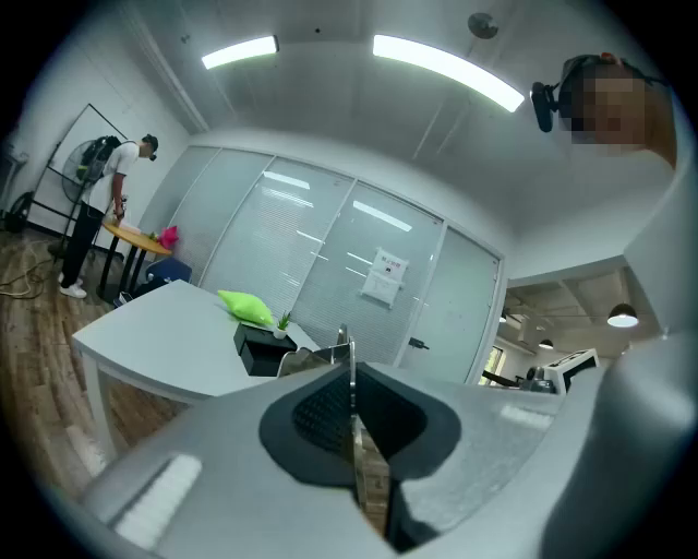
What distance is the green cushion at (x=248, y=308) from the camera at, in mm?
It's roughly 820 millimeters from the lens.
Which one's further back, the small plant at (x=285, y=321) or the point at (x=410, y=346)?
The point at (x=410, y=346) is the farther one.
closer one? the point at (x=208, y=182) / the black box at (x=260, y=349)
That would be the black box at (x=260, y=349).
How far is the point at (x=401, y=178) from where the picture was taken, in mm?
1671 millimeters.
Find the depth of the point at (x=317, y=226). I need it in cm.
The point at (x=317, y=226) sits about 153.9 centimeters away.
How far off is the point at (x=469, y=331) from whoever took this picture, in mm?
Its depth is about 1476 millimeters.
